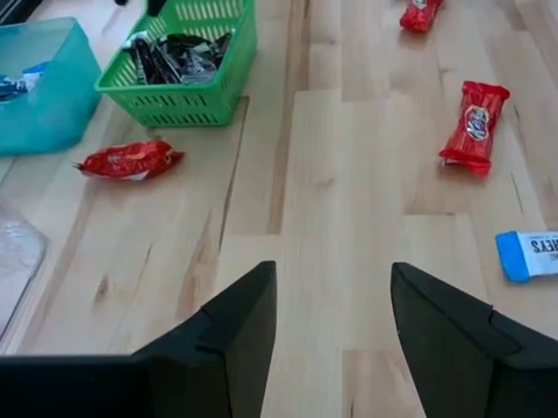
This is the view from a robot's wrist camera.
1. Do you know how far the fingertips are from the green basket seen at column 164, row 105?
~26.9cm.
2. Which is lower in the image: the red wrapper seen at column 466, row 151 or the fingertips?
The fingertips.
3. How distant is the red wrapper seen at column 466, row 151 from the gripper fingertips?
~20.7cm.
